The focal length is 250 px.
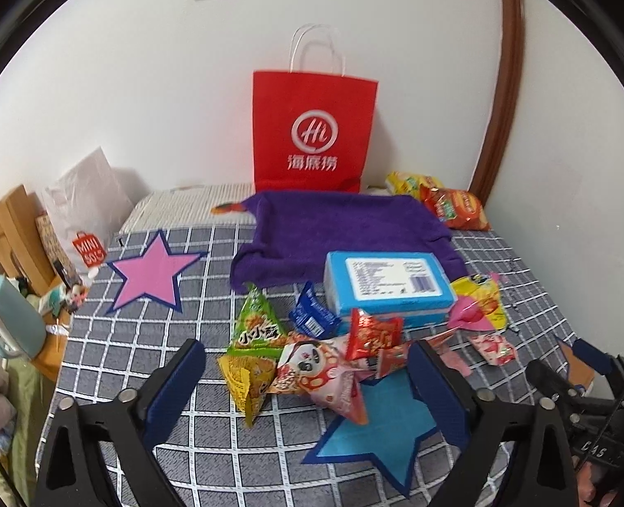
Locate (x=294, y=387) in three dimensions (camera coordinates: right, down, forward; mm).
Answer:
(-14, 114, 193)

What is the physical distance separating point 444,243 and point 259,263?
12.63 inches

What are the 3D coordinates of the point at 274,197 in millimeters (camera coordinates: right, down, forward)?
(-71, -106, 470)

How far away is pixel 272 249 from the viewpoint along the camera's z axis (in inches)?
14.81

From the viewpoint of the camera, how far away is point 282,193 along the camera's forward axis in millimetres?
476

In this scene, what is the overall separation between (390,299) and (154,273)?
1.096ft

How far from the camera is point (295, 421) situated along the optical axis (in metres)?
0.200

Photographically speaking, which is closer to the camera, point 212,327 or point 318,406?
point 318,406

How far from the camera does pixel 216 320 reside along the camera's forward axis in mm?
285

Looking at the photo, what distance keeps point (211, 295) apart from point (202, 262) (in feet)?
0.235

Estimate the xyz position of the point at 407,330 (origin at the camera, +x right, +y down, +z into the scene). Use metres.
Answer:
(0.123, 0.097, 0.295)

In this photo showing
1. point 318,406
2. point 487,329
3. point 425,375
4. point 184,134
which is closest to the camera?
point 425,375

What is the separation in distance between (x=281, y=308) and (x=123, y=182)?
0.543 meters

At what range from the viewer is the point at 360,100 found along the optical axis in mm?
398

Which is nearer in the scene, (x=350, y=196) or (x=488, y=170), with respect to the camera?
(x=350, y=196)

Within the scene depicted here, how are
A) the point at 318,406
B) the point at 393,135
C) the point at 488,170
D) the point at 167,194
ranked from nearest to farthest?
1. the point at 318,406
2. the point at 167,194
3. the point at 393,135
4. the point at 488,170

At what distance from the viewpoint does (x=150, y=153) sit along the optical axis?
18.85 inches

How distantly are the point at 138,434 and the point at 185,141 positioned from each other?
0.592m

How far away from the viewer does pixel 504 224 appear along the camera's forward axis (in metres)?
0.625

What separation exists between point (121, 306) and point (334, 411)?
0.309 meters

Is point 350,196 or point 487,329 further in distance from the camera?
point 350,196

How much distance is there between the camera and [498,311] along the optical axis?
0.288 metres

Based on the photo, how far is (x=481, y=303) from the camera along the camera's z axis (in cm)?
28.8
